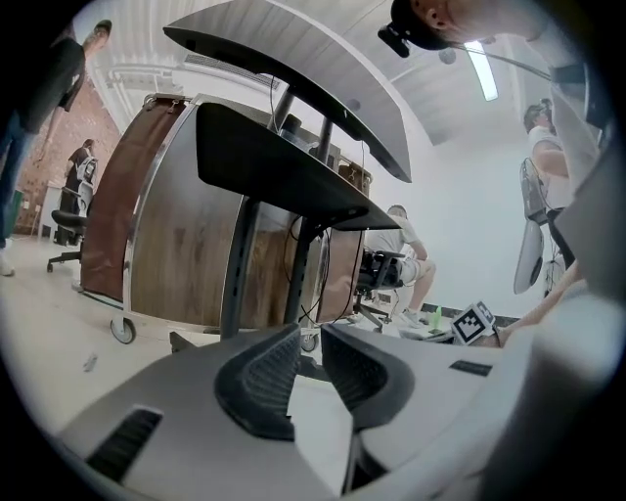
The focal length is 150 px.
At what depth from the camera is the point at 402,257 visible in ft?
3.631

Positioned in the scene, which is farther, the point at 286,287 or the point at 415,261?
the point at 415,261

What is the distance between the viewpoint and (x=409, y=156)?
767 mm

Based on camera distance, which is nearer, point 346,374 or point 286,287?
point 346,374

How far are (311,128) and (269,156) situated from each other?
0.671 m

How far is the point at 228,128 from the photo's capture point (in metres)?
0.136

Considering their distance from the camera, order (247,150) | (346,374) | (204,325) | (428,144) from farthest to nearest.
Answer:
(428,144), (204,325), (247,150), (346,374)

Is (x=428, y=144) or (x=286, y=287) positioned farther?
(x=428, y=144)

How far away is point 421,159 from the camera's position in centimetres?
226.6

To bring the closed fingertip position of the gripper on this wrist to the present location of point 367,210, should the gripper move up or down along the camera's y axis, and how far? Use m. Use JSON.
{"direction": "up", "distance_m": 0.141}

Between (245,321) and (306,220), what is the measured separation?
437mm

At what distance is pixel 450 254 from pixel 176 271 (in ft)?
9.273

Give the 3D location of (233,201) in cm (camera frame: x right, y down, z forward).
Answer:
(-29.0, -16.8, 48.3)

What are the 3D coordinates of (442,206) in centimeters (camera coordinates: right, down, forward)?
(210.1, -65.6, 189.2)

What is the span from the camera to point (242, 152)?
0.603 ft

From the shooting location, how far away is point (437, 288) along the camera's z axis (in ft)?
5.842

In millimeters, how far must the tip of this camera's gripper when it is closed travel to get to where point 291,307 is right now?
396

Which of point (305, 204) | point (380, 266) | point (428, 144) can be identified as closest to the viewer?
point (305, 204)

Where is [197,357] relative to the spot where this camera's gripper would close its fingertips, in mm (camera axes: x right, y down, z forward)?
(-62, -2, -62)

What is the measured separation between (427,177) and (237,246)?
3.182 metres

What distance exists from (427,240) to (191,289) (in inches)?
110.49

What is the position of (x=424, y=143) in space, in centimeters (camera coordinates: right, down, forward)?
(219.7, -204.8, 211.4)

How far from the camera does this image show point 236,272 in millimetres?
349

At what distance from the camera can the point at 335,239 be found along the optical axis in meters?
0.721

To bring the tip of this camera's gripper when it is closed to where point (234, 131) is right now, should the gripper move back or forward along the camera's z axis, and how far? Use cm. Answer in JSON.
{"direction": "forward", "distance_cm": 3.2}

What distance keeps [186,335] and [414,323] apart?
1692 millimetres

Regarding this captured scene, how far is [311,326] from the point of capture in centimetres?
64.7
